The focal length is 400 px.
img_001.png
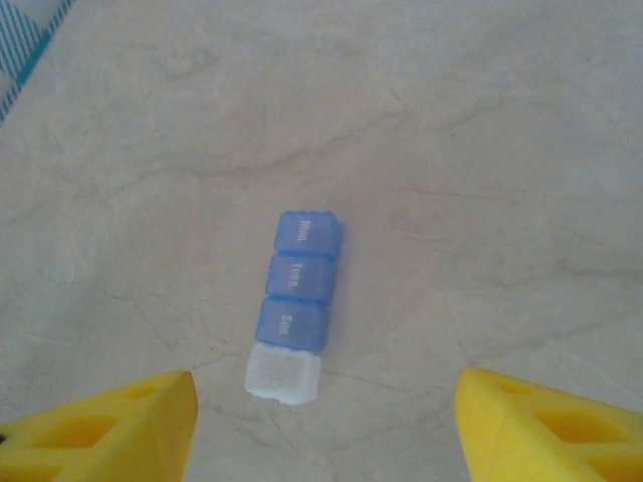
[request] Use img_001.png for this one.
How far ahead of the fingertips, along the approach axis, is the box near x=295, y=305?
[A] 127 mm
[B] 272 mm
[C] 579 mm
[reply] [A]
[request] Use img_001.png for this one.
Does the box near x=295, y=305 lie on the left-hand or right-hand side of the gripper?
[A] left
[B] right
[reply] [A]
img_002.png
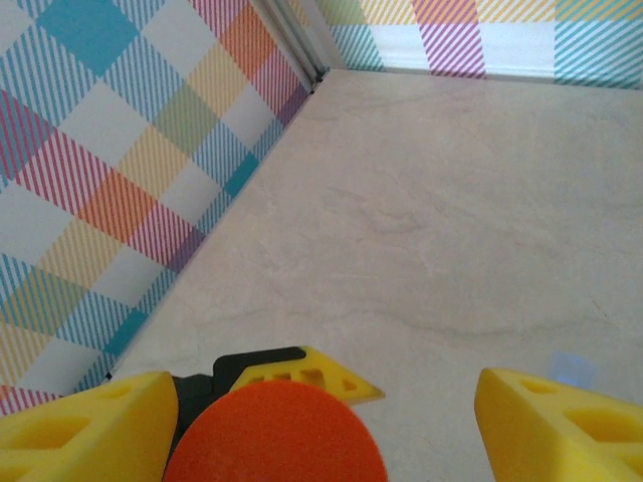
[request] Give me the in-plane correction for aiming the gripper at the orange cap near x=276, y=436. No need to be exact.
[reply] left 10 mm / down 4 mm
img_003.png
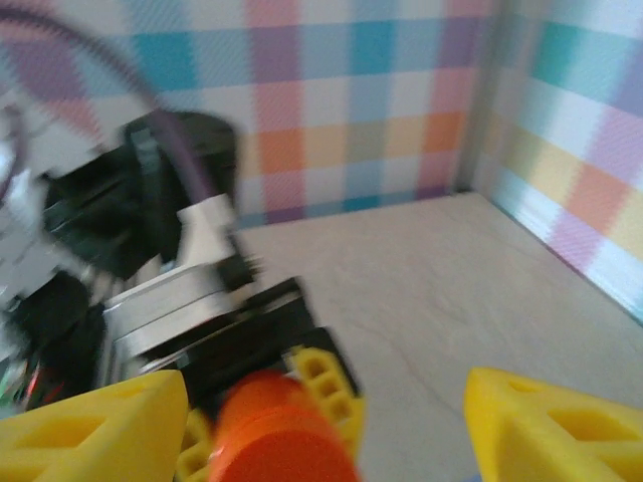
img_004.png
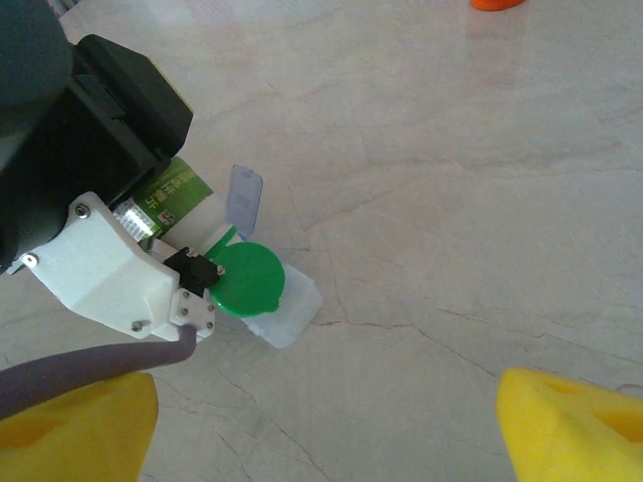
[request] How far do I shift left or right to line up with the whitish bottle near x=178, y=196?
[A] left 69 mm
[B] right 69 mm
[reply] [A]
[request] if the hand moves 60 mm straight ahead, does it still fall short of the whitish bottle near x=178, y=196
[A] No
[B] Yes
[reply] [B]
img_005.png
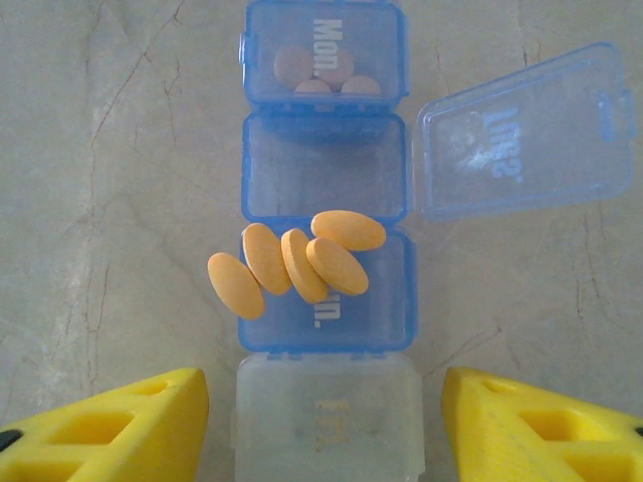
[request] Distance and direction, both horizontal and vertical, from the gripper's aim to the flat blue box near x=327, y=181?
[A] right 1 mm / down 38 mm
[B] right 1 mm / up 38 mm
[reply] [B]
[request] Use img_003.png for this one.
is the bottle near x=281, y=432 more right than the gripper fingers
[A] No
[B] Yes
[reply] [A]
